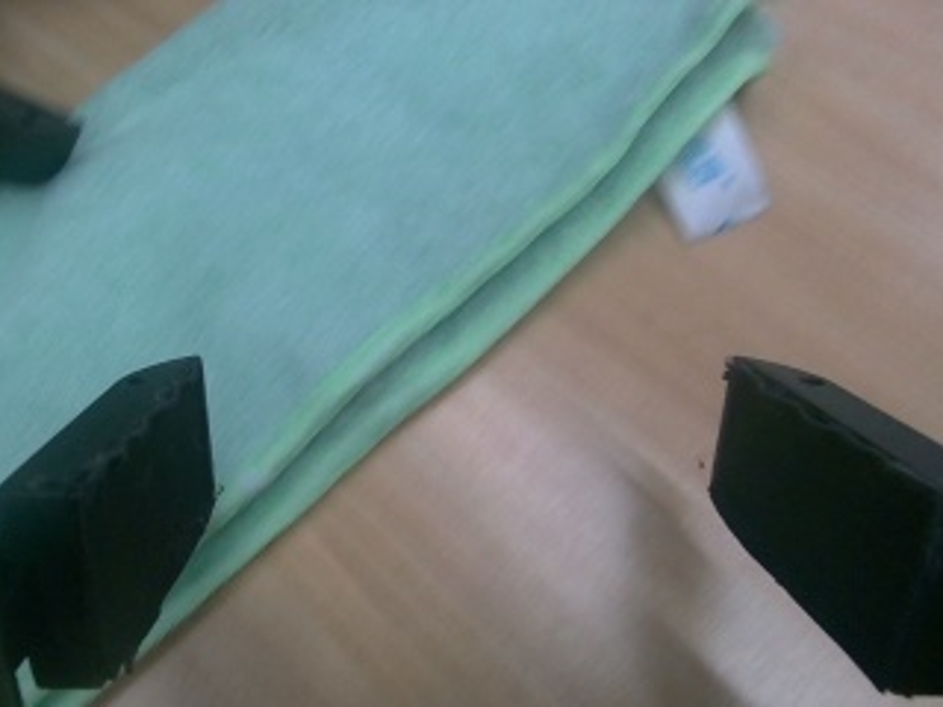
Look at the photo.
Q: Is the breadth of the small white tag smaller than 3.9 centimetres?
A: yes
Q: Between the cloth at (358, 169) and the small white tag at (711, 187), what's the distance, in centimetres? Digits only.
A: 8.0
Q: I want to know how far the cloth is from the camera. Answer in centimetres. Digits only.
A: 14.9
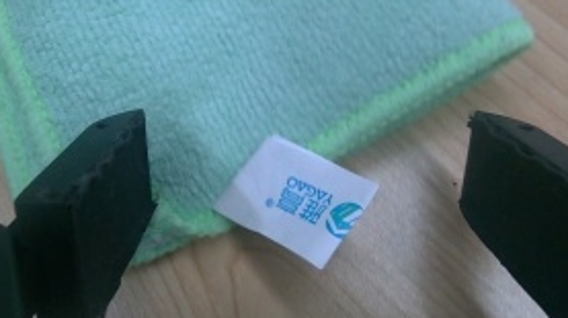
Q: Between the cloth at (257, 3) and the small white tag at (296, 200), what's the distance, in centimetres? Digits only.
A: 5.4
Q: I want to know how far the small white tag is from the camera. Answer in centimetres. Digits only.
A: 9.9
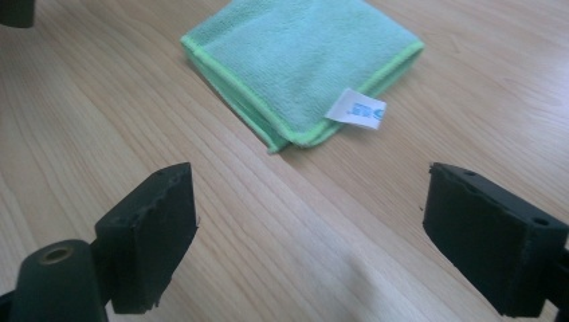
Q: I want to know how far the small white tag is from the camera. Answer in centimetres. Digits only.
A: 18.1
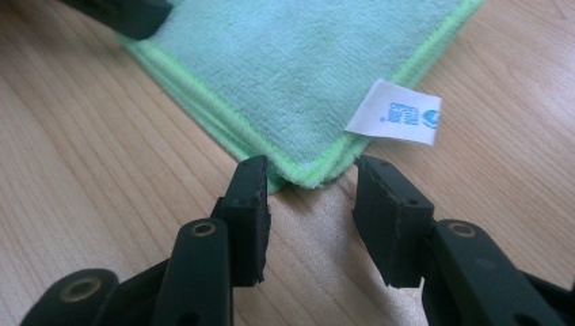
Q: I want to know how far the small white tag is from the camera. Answer in centimetres. Digits only.
A: 9.5
